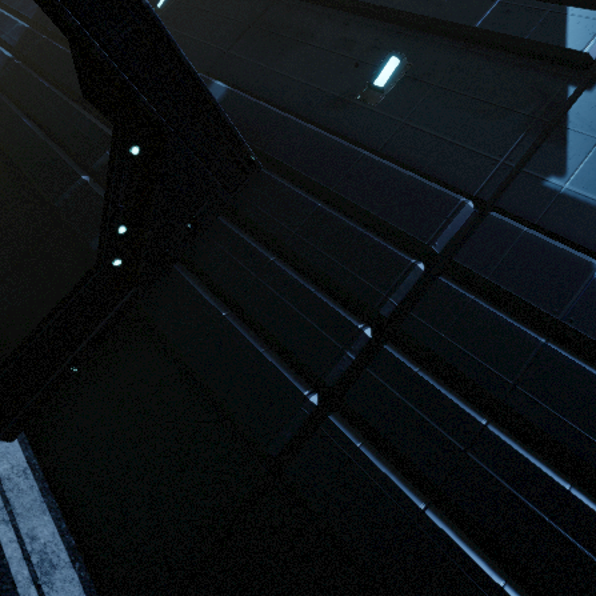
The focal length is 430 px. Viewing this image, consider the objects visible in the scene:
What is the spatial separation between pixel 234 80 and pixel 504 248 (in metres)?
5.70

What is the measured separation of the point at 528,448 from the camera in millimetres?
3841

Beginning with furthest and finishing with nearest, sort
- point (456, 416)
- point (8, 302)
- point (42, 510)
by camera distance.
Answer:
point (8, 302), point (42, 510), point (456, 416)

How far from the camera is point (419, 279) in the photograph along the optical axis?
476 centimetres

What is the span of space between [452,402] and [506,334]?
0.84 metres

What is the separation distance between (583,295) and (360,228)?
7.92 ft

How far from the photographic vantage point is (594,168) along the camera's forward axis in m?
4.58

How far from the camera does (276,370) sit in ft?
16.1

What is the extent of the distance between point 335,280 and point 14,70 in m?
10.9

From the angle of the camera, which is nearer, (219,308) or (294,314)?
(294,314)

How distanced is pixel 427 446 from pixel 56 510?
4.48 meters

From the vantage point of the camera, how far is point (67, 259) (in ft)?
23.8

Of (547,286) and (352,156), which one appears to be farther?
(352,156)

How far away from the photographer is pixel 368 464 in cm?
420

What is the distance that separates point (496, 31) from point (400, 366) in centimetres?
480

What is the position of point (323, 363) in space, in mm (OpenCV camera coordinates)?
(285, 690, 4721)

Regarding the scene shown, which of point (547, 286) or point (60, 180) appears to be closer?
point (547, 286)

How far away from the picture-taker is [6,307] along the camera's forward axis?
7.35 meters

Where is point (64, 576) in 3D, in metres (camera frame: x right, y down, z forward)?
(-2.42, 2.87, 4.84)

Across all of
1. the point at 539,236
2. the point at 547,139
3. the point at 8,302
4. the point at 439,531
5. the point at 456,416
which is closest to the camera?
the point at 439,531

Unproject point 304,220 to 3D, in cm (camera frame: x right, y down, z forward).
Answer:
(10, -102, 550)

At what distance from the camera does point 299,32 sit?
7.33 metres

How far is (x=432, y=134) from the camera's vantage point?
551 centimetres
